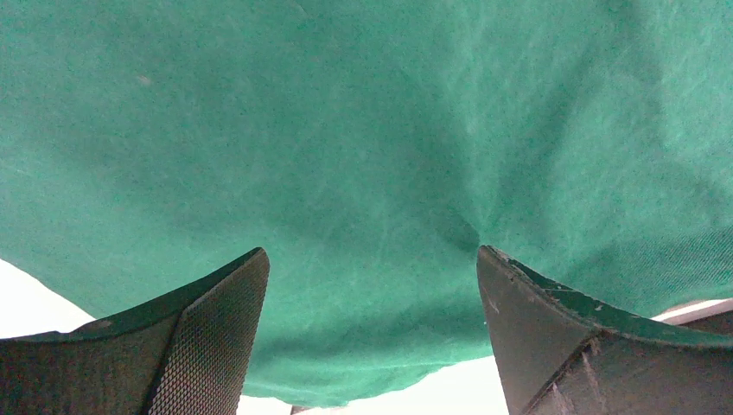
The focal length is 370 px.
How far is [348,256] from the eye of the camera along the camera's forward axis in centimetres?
16.7

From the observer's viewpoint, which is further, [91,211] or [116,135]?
[91,211]

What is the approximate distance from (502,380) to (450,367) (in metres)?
0.100

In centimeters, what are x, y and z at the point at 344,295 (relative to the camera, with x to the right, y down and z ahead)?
(-1.4, 4.3, 18.5)

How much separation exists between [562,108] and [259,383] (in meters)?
0.223

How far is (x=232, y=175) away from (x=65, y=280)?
13.5 cm

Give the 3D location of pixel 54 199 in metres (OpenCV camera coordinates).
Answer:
(-0.139, -0.004, 0.161)

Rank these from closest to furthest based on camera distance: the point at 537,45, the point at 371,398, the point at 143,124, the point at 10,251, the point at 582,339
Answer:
the point at 582,339
the point at 537,45
the point at 143,124
the point at 10,251
the point at 371,398

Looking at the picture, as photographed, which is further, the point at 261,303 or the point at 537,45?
the point at 261,303

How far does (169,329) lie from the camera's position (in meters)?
0.076

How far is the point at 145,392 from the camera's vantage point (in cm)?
6.8

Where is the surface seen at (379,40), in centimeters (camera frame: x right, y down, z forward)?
(0.2, -4.8, 10.7)

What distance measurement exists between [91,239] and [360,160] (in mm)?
141

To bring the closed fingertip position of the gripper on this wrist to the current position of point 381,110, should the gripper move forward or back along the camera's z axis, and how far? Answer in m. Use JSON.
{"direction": "back", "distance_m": 0.029}

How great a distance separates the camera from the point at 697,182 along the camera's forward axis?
0.407 ft

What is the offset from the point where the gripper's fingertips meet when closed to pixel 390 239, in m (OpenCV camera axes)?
(0.007, -0.006, 0.008)

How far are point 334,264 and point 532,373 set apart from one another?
3.78 inches

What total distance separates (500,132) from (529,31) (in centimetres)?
3.1

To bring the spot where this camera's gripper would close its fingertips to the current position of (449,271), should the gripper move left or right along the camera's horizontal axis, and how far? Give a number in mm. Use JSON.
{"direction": "right", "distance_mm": 34}

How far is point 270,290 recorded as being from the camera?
188mm

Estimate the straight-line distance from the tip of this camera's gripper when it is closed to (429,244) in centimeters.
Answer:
2.5

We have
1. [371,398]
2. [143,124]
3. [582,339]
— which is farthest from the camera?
[371,398]

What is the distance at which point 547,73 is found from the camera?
10.7cm

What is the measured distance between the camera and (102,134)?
0.451 feet

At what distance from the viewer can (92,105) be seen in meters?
0.130

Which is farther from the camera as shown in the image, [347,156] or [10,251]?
[10,251]

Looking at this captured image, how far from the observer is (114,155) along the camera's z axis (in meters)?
0.143
